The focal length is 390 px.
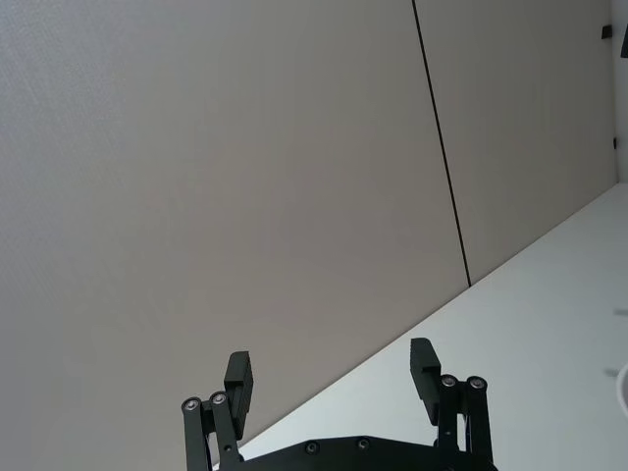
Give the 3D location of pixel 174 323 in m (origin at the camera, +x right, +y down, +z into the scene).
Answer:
(-0.120, 0.080, 0.327)

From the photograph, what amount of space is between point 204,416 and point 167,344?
185mm

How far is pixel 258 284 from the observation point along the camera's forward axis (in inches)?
14.29

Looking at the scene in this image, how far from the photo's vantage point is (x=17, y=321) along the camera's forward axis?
0.27m

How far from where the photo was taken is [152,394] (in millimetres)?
325

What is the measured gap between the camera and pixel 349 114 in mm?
391

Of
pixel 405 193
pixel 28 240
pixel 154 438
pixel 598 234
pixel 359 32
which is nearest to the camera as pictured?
pixel 28 240

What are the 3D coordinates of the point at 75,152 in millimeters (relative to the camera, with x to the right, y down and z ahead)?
(-174, -56, 277)

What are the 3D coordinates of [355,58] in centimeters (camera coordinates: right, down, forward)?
(4.0, -17.2, 38.7)

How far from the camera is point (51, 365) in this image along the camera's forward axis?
0.28 metres

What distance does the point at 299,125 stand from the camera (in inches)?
14.35

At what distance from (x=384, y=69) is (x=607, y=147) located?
496 mm

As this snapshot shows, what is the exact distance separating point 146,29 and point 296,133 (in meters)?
0.15

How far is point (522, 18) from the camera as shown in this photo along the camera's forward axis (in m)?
0.51

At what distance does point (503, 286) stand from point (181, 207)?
1.342 feet

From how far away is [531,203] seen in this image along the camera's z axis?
1.853 ft

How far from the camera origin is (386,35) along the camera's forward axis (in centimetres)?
40.3

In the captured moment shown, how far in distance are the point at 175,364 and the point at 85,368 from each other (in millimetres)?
67

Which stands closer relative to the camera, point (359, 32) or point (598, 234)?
point (359, 32)

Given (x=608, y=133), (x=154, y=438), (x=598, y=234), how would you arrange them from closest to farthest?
1. (x=154, y=438)
2. (x=598, y=234)
3. (x=608, y=133)

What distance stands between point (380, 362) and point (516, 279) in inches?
8.74

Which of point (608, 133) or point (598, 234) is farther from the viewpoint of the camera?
point (608, 133)

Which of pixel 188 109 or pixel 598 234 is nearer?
pixel 188 109
